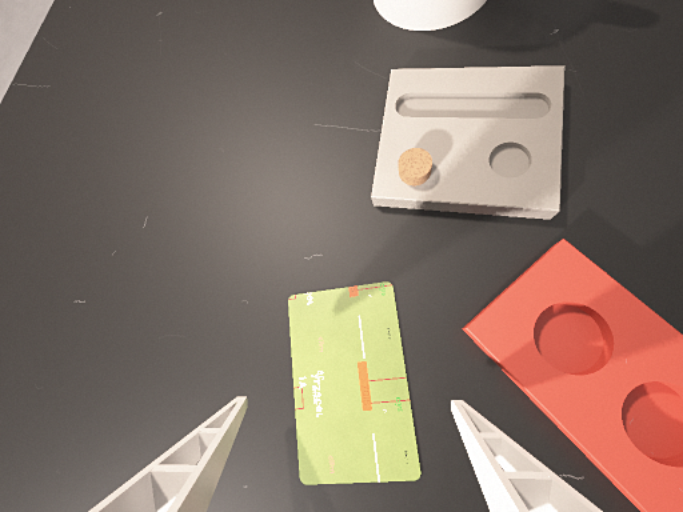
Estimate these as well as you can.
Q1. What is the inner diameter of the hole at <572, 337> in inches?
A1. Roughly 1.1 inches.

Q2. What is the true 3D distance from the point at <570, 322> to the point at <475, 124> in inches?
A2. Roughly 3.9 inches.

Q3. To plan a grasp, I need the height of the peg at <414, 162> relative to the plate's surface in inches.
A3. Roughly 0.3 inches.

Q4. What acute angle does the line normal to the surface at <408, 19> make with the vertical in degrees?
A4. Roughly 88°.

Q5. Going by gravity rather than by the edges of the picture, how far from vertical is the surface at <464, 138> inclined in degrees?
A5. Roughly 90°.

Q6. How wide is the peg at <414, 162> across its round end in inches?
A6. Roughly 0.6 inches.

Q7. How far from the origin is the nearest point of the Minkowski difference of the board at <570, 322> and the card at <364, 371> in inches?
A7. Roughly 1.1 inches.

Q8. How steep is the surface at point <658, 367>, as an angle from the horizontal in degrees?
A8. Roughly 0°.

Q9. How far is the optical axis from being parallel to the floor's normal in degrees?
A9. Roughly 18°.

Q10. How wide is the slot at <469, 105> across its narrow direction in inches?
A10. Roughly 0.6 inches.

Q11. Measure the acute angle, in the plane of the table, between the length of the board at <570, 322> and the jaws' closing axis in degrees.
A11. Roughly 49°.

